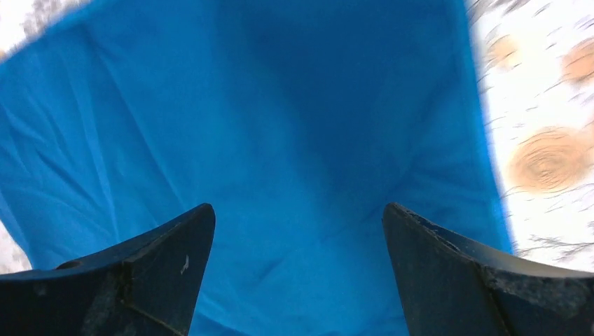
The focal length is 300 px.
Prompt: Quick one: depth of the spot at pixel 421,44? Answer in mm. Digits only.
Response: 168

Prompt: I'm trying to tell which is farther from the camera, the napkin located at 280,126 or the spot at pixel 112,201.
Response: spot at pixel 112,201

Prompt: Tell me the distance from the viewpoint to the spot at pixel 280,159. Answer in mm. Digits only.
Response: 217

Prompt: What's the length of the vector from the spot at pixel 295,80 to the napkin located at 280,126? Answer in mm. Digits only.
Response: 32

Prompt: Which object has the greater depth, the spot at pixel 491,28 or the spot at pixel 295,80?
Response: spot at pixel 295,80

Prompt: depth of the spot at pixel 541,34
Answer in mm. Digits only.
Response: 153

